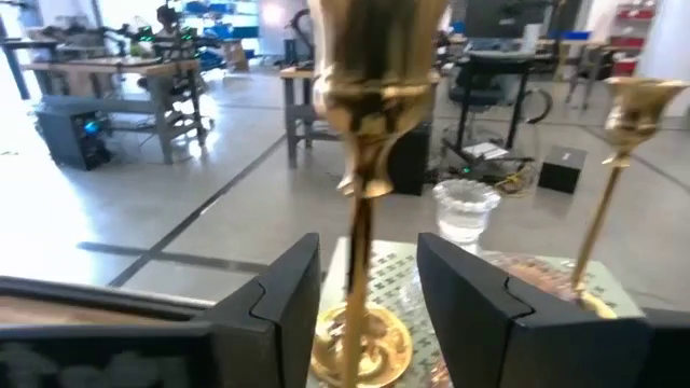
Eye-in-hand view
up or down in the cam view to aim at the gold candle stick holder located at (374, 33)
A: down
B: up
B
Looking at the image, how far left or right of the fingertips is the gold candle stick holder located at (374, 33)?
Left by 0.4 cm.
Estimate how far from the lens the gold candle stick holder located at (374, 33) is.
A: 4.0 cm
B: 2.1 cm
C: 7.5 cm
C
